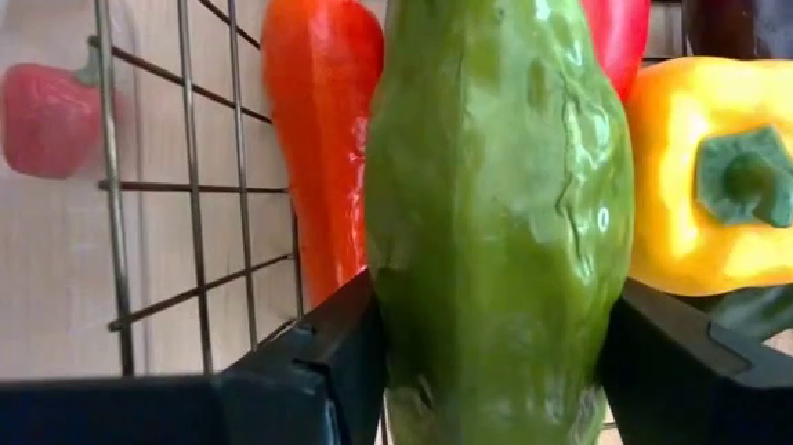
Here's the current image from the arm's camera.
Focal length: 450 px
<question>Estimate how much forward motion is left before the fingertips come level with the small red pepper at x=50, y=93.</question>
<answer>4.4 centimetres forward.</answer>
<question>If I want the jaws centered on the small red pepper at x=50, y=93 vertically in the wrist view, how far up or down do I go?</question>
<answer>4.4 centimetres up in the tool frame.</answer>
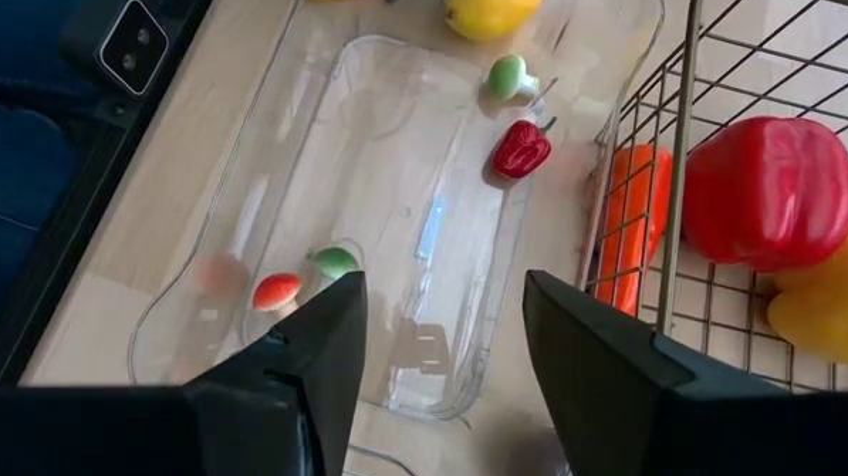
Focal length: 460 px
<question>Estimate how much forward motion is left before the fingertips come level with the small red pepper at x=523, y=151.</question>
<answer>17.9 centimetres forward.</answer>
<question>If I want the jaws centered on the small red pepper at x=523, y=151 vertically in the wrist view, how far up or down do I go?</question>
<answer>0.1 centimetres up in the tool frame.</answer>
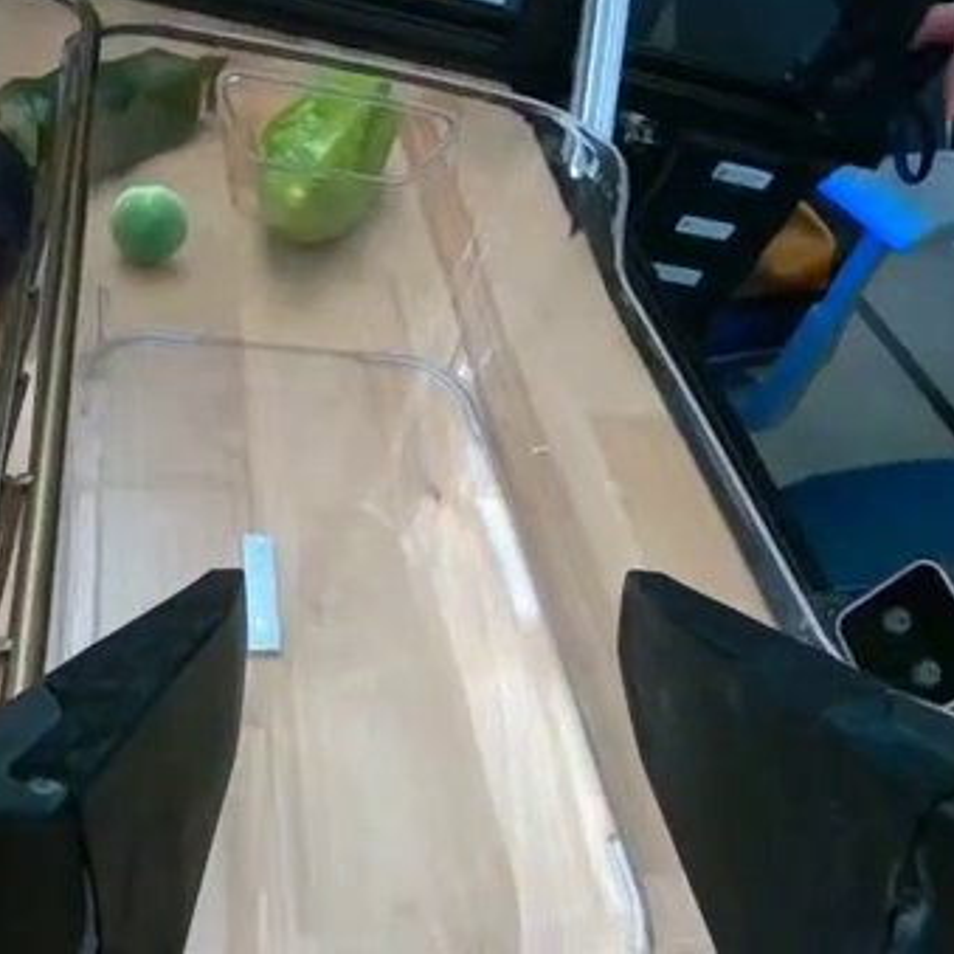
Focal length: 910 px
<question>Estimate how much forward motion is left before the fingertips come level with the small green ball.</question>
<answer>25.7 centimetres forward.</answer>
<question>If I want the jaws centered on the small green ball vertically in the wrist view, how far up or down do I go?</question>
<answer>2.0 centimetres up in the tool frame.</answer>
